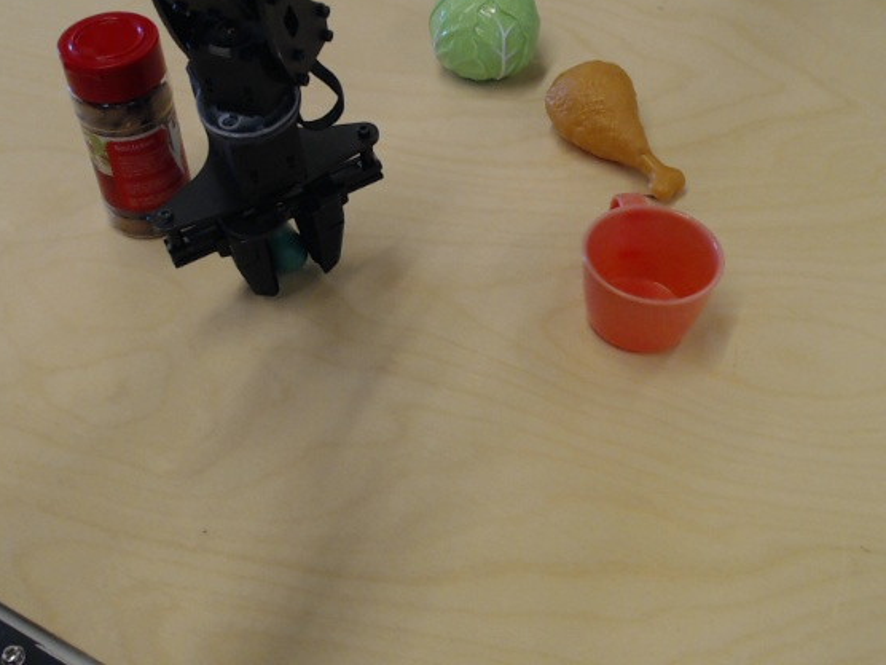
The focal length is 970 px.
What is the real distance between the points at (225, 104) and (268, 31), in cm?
4.8
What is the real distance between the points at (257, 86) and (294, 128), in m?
0.04
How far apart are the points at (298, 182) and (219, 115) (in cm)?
5.1
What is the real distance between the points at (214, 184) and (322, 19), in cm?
8.7
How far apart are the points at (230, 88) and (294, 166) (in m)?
0.05
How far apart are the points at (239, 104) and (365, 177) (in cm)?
9.2
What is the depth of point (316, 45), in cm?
36.4
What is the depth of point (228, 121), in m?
0.37
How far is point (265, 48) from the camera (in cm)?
34.0
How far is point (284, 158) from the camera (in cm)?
39.1
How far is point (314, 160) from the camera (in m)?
0.41
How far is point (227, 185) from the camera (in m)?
0.41
